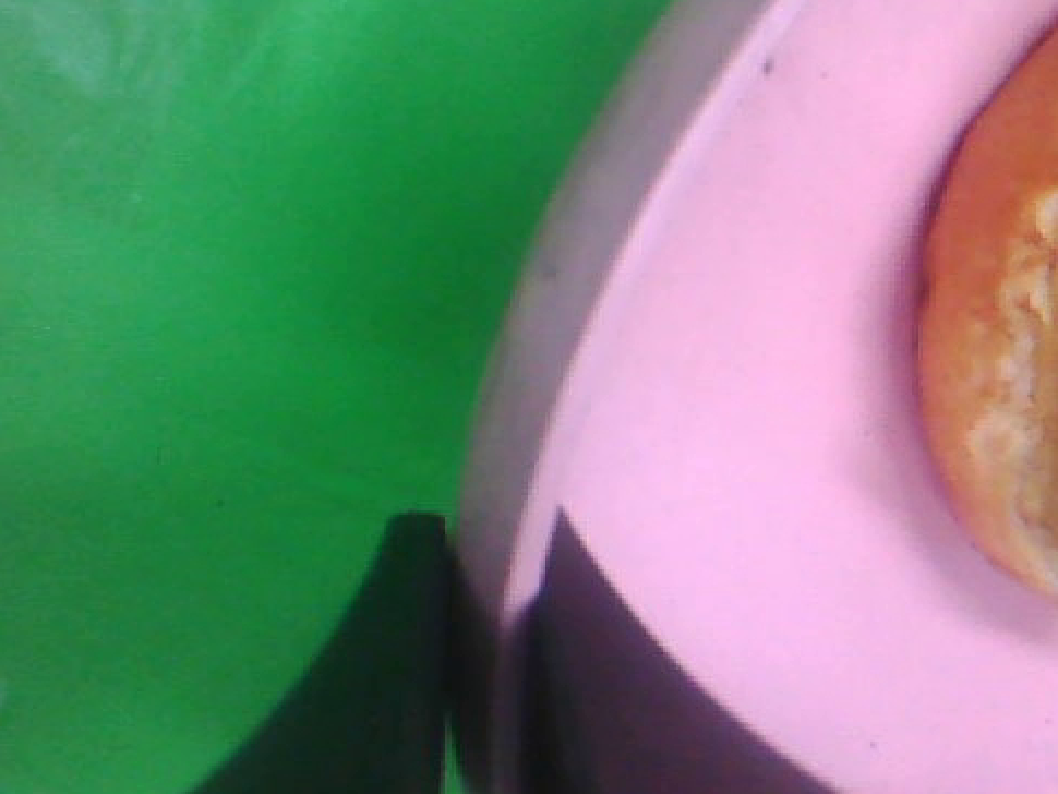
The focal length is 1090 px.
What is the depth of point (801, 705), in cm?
14.9
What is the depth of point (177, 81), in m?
0.19
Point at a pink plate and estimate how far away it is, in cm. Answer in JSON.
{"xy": [736, 367], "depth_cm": 13.4}
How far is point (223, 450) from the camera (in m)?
0.21
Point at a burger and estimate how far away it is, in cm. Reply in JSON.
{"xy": [1030, 367], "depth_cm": 13.9}
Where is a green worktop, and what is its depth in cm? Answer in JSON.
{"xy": [83, 367], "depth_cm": 19.5}
